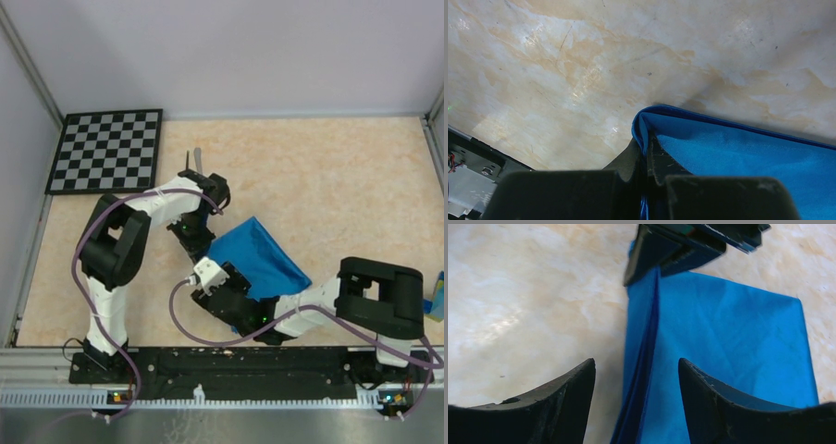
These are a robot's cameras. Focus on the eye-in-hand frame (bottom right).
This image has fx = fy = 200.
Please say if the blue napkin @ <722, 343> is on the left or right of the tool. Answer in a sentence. With respect to the fingers, the blue napkin @ <722, 343> is located on the right.
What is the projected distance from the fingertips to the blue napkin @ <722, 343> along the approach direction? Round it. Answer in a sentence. In the pointing direction, the distance still to close between the jaws and the blue napkin @ <722, 343> is 0.04 m.
